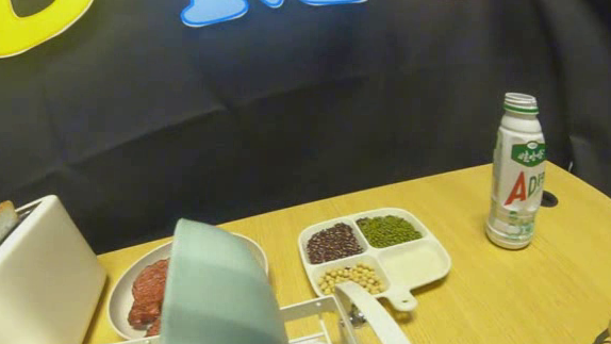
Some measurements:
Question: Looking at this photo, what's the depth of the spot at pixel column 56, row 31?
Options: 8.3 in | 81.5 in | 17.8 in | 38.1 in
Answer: 17.8 in

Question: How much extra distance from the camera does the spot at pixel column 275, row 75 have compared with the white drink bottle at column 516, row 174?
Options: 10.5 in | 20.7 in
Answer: 10.5 in

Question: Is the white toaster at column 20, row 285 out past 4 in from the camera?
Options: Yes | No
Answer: Yes

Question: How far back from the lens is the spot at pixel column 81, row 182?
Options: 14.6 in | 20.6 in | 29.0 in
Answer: 20.6 in

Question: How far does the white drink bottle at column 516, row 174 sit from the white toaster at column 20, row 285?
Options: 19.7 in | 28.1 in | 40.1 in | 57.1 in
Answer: 19.7 in

